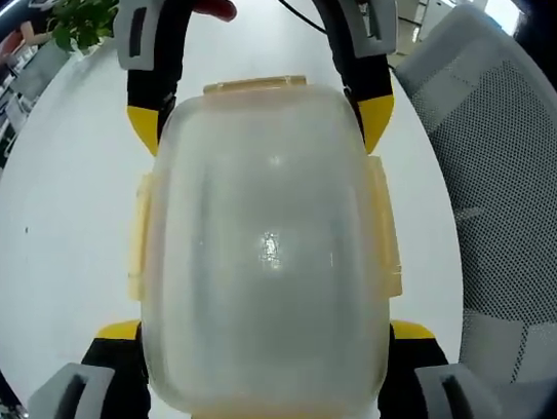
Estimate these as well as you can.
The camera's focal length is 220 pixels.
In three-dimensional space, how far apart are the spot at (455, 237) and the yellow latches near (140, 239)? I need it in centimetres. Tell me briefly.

About 23.4 cm apart.

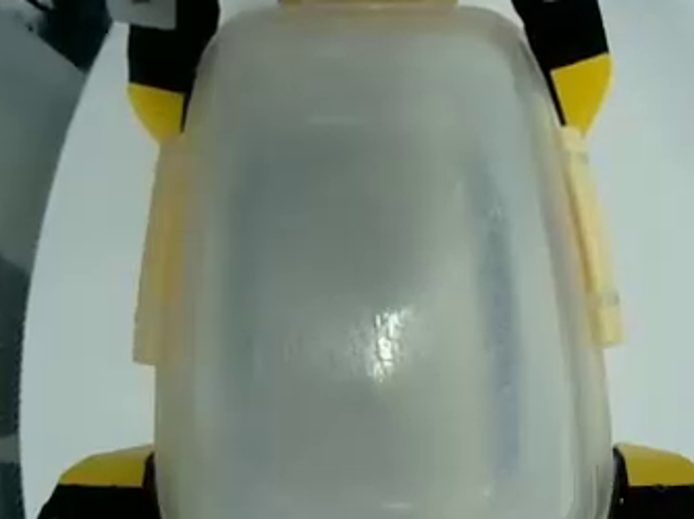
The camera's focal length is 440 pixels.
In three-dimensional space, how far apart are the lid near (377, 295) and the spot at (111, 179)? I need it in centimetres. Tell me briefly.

About 16.1 cm apart.

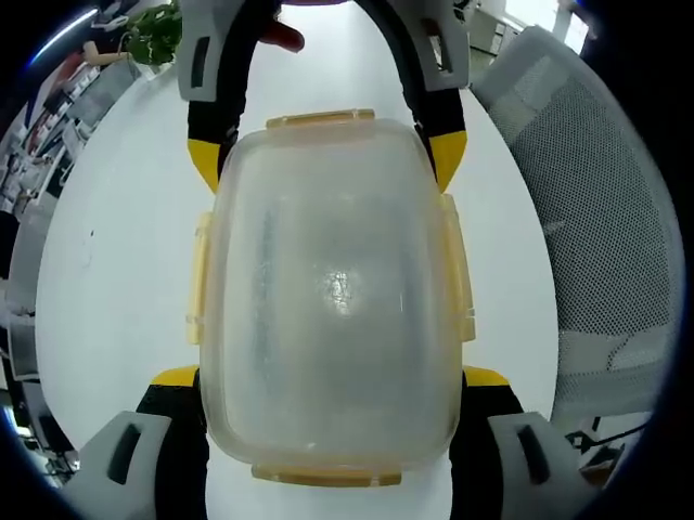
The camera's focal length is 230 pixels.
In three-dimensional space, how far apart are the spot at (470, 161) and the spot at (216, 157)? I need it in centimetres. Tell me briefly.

About 21.3 cm apart.

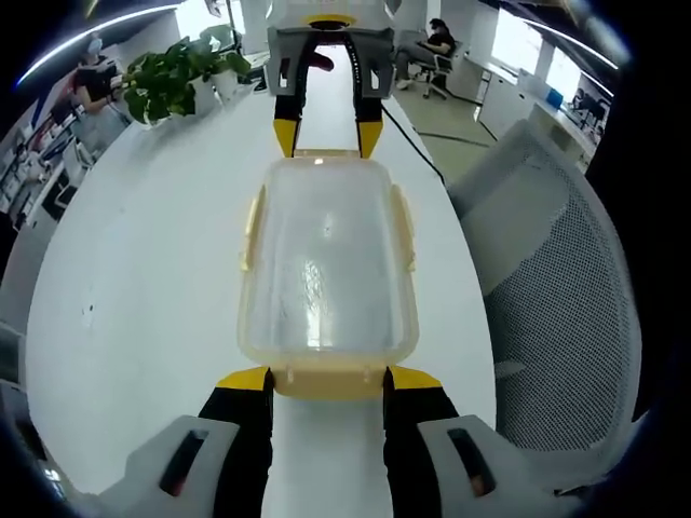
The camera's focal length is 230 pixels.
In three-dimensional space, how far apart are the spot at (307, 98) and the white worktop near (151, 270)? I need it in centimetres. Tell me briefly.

About 52.0 cm apart.

